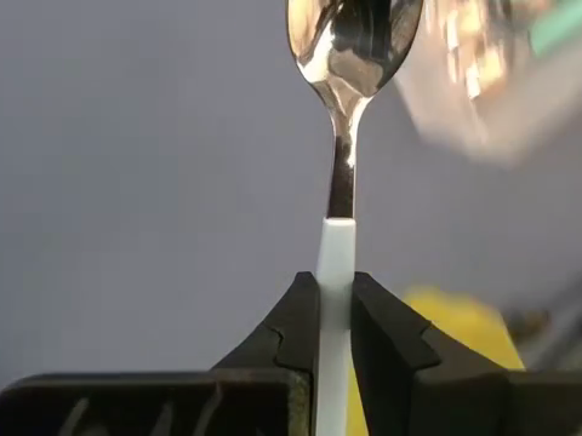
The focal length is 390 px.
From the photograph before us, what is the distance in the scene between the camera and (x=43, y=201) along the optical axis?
0.208 meters

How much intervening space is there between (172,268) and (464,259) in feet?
0.753

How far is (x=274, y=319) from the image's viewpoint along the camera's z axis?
0.076m

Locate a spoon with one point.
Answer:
(349, 44)

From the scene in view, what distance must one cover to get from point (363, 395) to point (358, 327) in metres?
0.015

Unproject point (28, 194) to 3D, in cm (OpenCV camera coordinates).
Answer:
(-13.7, -1.2, 20.5)

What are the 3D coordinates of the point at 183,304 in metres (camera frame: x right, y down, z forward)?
(-0.068, 0.055, 0.248)

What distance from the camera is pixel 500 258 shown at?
333mm

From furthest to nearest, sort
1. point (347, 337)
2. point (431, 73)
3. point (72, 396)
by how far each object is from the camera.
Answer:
point (431, 73) → point (347, 337) → point (72, 396)

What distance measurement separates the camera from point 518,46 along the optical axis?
0.924 ft

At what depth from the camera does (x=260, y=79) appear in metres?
0.231

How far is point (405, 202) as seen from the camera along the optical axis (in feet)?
0.939

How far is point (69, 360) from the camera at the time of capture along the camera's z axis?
233 mm

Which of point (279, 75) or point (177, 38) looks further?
point (279, 75)

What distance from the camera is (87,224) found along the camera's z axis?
219 mm

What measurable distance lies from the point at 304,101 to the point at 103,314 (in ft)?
0.580

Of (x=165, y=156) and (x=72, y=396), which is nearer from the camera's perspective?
(x=72, y=396)

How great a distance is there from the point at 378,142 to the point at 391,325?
0.210m
